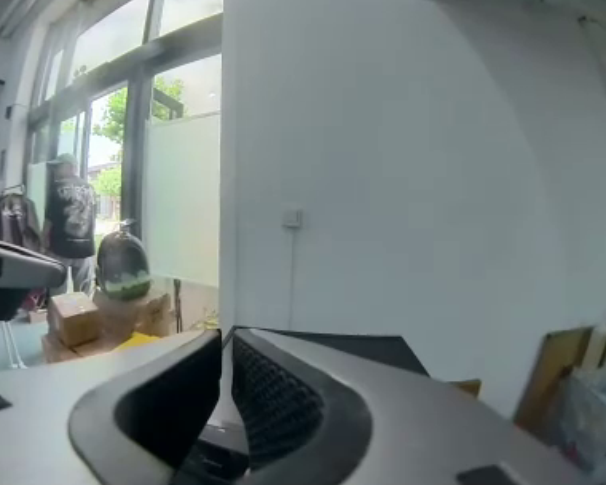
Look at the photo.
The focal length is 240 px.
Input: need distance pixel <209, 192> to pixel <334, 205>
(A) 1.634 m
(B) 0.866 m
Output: B
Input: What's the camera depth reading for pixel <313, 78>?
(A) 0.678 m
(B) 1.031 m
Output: B
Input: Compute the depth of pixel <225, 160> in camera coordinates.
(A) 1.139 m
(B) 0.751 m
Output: A
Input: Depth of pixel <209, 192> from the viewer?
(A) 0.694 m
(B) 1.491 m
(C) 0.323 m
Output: B
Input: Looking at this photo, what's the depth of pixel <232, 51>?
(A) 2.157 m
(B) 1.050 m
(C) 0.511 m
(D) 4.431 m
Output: B
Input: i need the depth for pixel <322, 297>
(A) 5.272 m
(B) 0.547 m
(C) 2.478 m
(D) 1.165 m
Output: D
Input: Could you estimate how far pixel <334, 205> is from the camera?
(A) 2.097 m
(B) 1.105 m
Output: B
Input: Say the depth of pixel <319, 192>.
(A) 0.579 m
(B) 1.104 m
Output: B
